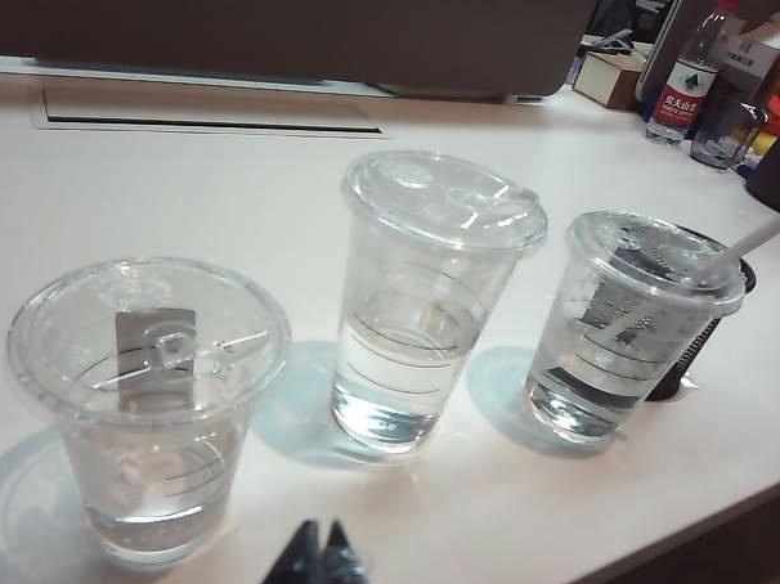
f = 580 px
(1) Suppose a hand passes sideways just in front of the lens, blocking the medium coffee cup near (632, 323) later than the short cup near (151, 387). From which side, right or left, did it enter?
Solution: Left.
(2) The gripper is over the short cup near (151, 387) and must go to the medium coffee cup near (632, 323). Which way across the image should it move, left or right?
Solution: Right.
